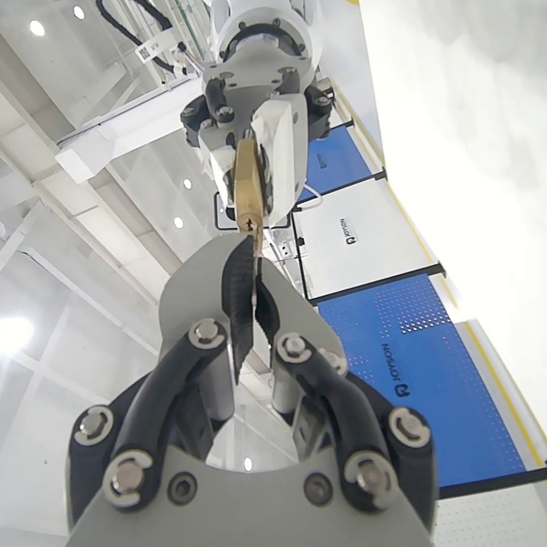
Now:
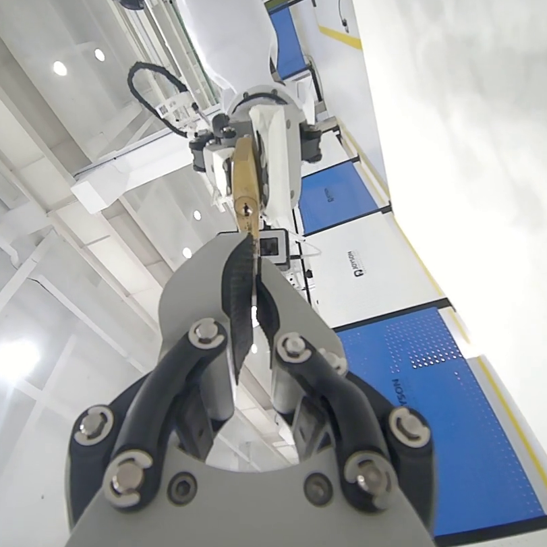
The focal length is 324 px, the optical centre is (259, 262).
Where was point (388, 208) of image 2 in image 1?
[381, 174]
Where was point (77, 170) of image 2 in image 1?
[61, 137]
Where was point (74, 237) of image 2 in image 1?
[61, 207]
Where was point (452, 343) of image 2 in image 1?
[441, 308]
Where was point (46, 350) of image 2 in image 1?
[41, 322]
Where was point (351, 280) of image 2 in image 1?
[343, 247]
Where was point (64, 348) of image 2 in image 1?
[58, 320]
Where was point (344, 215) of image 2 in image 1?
[337, 182]
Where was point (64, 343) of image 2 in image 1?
[58, 315]
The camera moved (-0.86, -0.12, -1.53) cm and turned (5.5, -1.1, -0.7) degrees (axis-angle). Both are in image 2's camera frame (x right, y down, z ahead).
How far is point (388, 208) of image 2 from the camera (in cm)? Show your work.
Same point in image 1: (381, 174)
Lens distortion: small
Without the rotation = (381, 174) rotated by (-5.5, 1.1, 0.7) degrees = (386, 208)
Disparity in x = 386 − 388 = -2 px, too small to triangulate
Depth ≈ 343.0 cm
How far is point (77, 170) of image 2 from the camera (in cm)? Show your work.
Same point in image 1: (61, 137)
Lens distortion: too large to triangulate
Depth ≈ 355.5 cm
